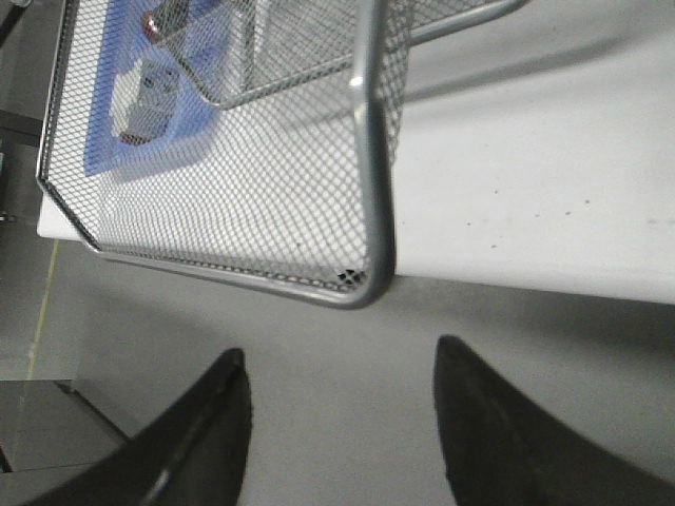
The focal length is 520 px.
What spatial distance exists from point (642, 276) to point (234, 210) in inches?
10.77

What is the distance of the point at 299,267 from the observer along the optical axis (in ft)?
1.03

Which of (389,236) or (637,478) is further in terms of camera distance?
(389,236)

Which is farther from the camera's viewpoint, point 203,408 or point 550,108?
point 550,108

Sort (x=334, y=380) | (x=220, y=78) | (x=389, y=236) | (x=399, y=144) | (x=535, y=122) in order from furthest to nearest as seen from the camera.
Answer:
(x=334, y=380) > (x=220, y=78) > (x=399, y=144) > (x=535, y=122) > (x=389, y=236)

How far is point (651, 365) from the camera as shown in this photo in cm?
84.0

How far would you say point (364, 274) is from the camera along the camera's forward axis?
0.406ft

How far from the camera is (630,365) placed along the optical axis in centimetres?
86.4

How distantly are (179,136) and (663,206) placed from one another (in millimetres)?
348

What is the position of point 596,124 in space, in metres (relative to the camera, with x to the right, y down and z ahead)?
(0.095, -0.042, 0.190)

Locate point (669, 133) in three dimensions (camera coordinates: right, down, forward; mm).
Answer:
(110, -35, 172)

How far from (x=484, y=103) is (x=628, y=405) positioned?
0.83 m

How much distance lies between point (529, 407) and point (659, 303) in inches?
4.75

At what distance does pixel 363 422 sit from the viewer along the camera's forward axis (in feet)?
4.28

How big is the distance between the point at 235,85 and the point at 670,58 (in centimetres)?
23.6

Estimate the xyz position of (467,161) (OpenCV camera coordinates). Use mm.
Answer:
(59, -35, 230)

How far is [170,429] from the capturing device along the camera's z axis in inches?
3.13

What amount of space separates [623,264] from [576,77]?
72 mm

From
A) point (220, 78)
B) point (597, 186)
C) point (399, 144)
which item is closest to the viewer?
point (597, 186)

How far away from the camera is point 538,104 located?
208 millimetres

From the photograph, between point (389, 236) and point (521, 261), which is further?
point (521, 261)

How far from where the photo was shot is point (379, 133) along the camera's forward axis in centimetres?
9.7

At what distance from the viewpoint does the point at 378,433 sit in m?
1.27
